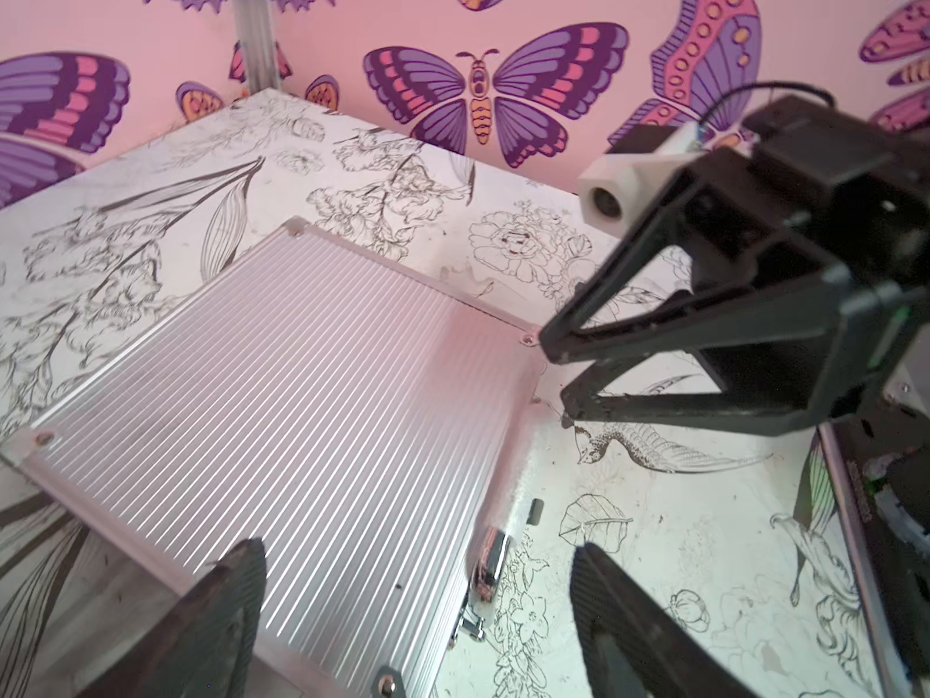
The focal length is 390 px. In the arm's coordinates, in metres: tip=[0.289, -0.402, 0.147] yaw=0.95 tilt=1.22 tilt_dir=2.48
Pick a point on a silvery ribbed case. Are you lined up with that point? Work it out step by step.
Silvery ribbed case: at (305, 415)
Going straight down, the gripper lands at: (401, 620)
Gap right in the picture ~ -0.051 m
Gap up in the picture ~ 0.079 m
Picture right, in the arm's axes = (cos(yaw), sin(yaw)) = (cos(0.95), sin(0.95)) = (0.582, 0.813)
Picture up, in the arm's axes = (-sin(yaw), cos(yaw)) = (-0.813, 0.582)
Move = gap right * picture right + gap up * picture up = -0.051 * (0.582, 0.813) + 0.079 * (-0.813, 0.582) = (-0.094, 0.005) m
Target = tip + move = (0.289, -0.402) + (-0.094, 0.005) = (0.195, -0.397) m
Length of the move = sqrt((-0.094)**2 + 0.005**2) = 0.094 m
Lined up (within 0.02 m)? 0.094 >= 0.02, so no
